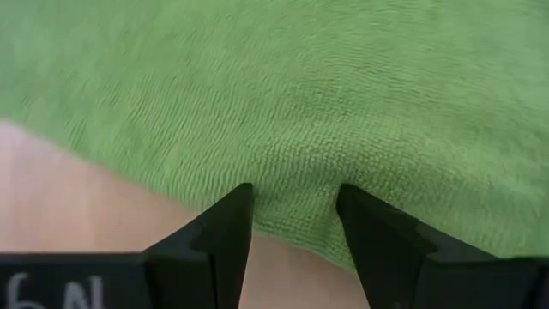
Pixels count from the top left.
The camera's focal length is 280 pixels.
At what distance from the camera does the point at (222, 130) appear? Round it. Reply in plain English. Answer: The point at (222, 130) lies at roughly 0.12 m from the camera.
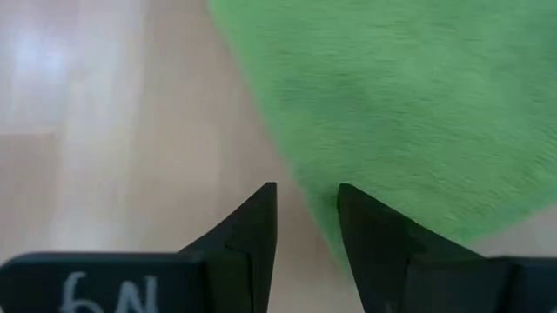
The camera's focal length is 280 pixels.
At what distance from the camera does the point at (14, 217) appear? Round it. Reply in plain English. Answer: The point at (14, 217) lies at roughly 0.16 m from the camera.
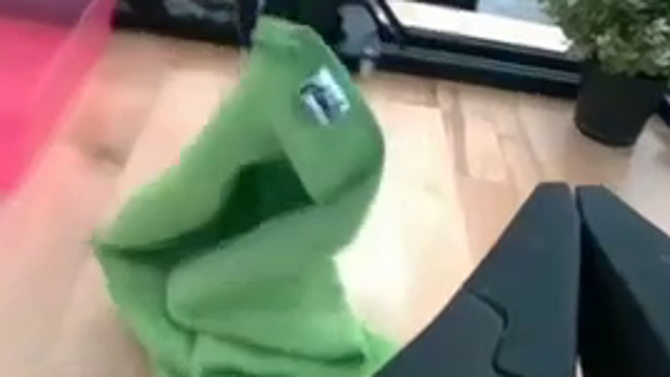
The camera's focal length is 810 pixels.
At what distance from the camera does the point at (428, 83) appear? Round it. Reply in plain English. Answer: The point at (428, 83) lies at roughly 0.78 m from the camera.
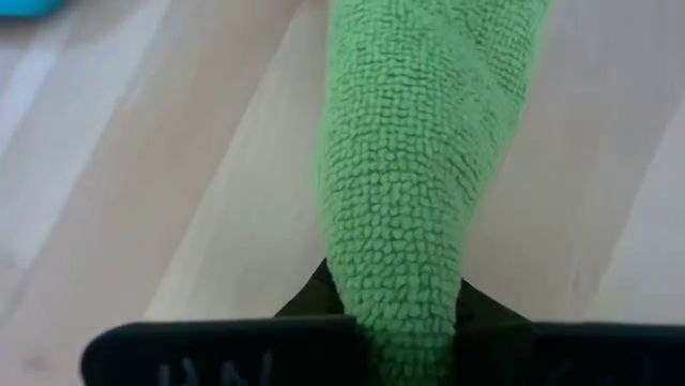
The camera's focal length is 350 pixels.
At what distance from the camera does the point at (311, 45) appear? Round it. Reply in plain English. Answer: The point at (311, 45) lies at roughly 0.13 m from the camera.
